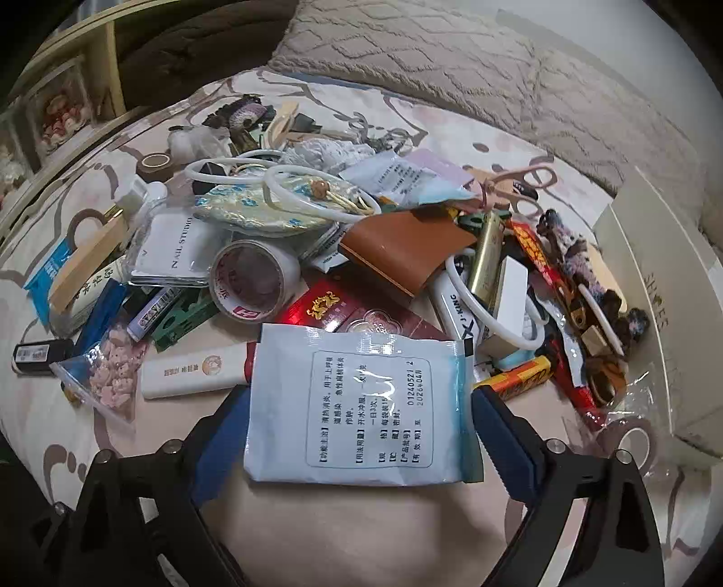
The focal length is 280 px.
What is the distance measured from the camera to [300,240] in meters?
0.14

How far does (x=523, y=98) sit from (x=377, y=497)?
75.6 cm

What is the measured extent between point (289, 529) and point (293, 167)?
0.21 meters

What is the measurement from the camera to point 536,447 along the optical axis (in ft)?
0.21

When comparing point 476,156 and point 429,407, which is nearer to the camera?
point 429,407

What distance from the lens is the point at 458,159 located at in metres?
0.29

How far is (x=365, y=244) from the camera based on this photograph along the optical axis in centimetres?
13.0

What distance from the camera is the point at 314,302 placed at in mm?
134

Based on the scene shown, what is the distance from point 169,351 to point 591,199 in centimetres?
51.7

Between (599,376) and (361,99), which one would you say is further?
(361,99)

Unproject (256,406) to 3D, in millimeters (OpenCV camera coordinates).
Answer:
(-43, 38, 102)

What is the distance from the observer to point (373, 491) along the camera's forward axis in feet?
0.35

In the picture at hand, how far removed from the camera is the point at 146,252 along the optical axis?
13.6 centimetres

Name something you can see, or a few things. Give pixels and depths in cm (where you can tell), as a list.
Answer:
- knitted pillow (452, 59)
- brown wallet (402, 253): 13.1 cm
- white shoebox (655, 294)
- tape roll (253, 285): 13.7 cm
- white tube (194, 370): 12.1 cm
- flat pale-blue sachet (362, 361): 11.1 cm

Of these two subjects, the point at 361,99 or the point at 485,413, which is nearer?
the point at 485,413

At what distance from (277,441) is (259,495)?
36 millimetres

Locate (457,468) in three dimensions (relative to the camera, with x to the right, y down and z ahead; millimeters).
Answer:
(37, 62, 93)

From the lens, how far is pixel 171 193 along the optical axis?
0.17 m
